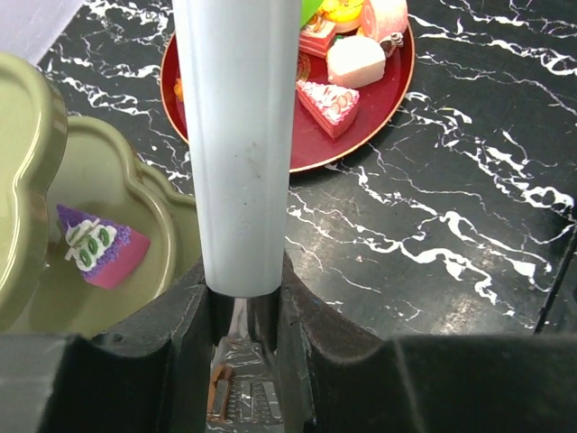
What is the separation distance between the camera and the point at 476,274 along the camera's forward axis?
0.392 meters

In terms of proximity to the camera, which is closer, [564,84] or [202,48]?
[202,48]

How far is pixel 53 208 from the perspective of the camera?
0.310 meters

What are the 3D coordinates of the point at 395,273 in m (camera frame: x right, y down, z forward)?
(0.105, 0.057, 0.400)

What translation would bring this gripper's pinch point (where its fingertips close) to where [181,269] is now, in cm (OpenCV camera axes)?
(-6.5, 2.1, 14.3)

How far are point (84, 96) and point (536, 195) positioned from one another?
55.9 centimetres

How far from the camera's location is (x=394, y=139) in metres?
0.445

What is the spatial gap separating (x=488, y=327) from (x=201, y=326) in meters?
0.357

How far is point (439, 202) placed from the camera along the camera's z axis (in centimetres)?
41.8

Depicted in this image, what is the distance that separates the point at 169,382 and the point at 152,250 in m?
0.249

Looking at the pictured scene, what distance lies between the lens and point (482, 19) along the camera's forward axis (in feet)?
1.577

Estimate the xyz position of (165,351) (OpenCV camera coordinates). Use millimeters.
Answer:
(-19, 21, 60)

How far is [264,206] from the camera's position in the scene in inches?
3.42

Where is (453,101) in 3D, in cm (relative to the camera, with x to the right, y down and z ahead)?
(18.2, -12.8, 45.2)

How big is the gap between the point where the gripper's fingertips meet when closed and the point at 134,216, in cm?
18.9

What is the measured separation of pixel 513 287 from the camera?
385 mm

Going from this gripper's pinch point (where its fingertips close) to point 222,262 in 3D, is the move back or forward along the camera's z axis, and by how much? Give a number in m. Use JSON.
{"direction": "back", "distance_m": 0.051}

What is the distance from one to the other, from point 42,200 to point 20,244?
0.093ft

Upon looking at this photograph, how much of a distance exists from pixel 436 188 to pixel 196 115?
0.389 metres

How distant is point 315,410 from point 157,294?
0.234 metres

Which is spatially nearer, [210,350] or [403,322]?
[210,350]

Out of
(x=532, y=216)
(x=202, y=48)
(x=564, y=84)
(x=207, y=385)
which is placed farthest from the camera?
(x=564, y=84)

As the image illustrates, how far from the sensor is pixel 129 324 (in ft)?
0.266

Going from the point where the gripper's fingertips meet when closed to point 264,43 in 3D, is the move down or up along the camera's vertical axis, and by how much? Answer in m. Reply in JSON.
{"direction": "up", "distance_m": 0.048}

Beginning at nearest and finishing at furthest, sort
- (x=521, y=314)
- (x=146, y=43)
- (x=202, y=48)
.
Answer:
(x=202, y=48)
(x=521, y=314)
(x=146, y=43)

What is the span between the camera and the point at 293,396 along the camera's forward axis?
8.0 centimetres

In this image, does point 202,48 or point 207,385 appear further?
point 207,385
